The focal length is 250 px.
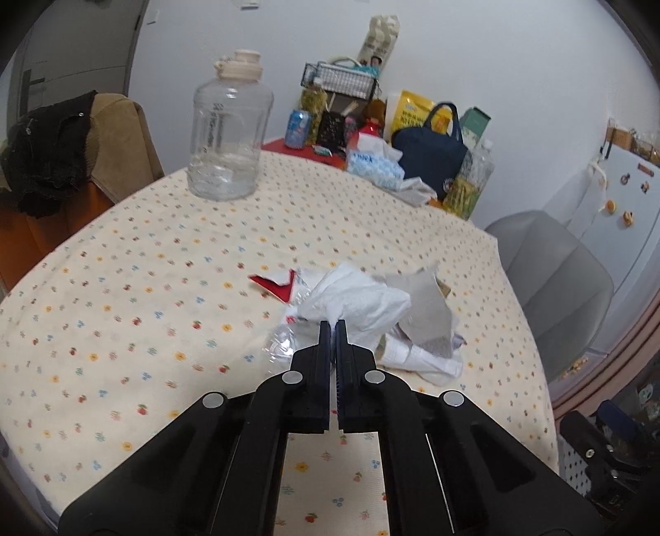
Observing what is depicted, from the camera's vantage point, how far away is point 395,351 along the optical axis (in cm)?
18.8

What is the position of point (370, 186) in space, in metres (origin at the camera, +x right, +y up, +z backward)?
(0.093, 0.176, -0.559)

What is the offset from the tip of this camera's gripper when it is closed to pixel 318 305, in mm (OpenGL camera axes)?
(-6, 12, -8)

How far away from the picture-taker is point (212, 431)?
0.051m

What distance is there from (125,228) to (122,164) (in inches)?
9.72

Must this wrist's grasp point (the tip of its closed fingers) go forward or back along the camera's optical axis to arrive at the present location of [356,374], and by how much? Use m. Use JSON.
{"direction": "back", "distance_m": 0.047}

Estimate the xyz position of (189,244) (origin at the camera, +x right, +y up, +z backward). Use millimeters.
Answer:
(-160, 23, -259)

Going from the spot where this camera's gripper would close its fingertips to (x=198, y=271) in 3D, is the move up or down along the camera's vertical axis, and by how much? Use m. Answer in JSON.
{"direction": "up", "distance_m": 0.028}

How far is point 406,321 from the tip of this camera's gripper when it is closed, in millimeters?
87

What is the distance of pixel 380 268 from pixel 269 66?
3.328ft

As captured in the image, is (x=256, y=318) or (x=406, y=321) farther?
(x=256, y=318)

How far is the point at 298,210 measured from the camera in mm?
385

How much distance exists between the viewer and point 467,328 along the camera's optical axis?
0.915ft

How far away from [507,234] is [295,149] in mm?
683

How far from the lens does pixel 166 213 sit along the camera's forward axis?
288 millimetres

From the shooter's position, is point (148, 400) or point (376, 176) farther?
point (376, 176)

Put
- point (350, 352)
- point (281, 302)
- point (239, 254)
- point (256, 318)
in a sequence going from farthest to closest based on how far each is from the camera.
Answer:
point (239, 254), point (281, 302), point (256, 318), point (350, 352)

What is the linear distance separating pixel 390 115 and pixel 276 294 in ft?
2.870

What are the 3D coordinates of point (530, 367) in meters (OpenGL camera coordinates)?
(0.278, -0.144, -0.248)

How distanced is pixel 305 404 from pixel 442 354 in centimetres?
16.4

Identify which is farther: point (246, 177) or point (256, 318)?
point (246, 177)

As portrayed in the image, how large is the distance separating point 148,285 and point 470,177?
690 mm

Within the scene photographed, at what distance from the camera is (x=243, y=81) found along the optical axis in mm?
266

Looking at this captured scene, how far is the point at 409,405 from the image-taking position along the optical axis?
0.206ft

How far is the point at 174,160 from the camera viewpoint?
44.82 inches

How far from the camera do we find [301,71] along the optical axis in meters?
0.801

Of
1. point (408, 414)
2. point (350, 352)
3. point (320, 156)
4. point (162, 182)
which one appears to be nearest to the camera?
point (408, 414)
